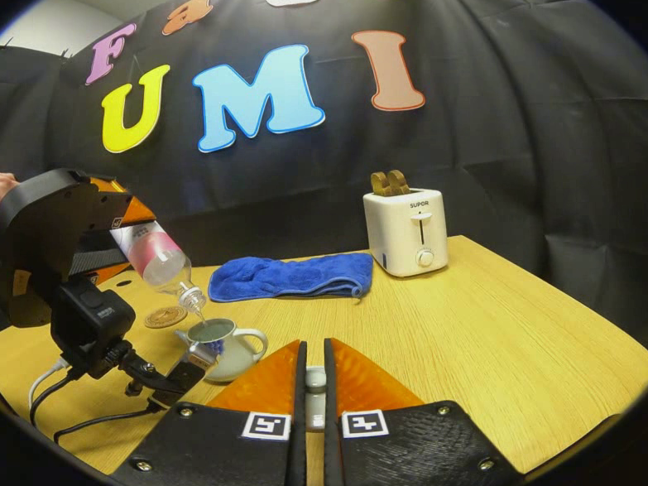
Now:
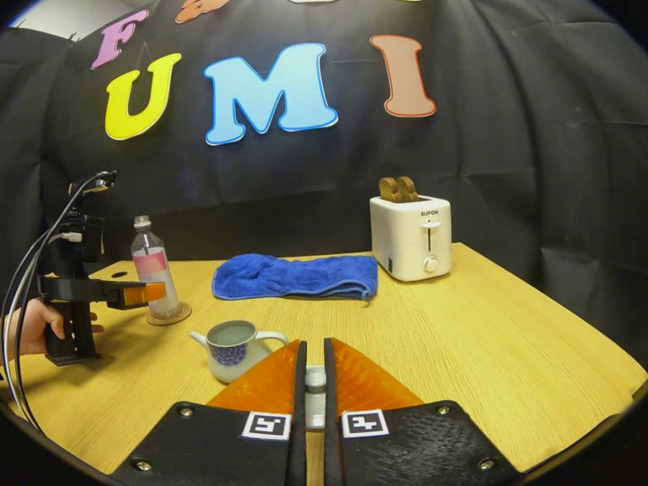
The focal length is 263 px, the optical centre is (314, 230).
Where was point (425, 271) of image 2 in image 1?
[420, 266]
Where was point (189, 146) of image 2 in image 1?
[183, 155]
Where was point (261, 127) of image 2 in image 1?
[251, 132]
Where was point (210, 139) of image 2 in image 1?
[202, 146]
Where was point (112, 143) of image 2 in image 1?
[110, 156]
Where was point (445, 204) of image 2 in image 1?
[436, 194]
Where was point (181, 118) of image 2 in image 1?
[174, 128]
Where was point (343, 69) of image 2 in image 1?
[328, 68]
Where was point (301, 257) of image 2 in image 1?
[297, 258]
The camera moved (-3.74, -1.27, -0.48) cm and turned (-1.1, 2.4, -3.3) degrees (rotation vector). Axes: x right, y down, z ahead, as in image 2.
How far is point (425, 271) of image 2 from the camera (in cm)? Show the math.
Same point in image 1: (420, 266)
Lens distortion: too large to triangulate
Estimated depth ≈ 44.4 cm
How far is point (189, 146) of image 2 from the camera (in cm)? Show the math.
Same point in image 1: (183, 155)
Lens distortion: too large to triangulate
Estimated depth ≈ 64.1 cm
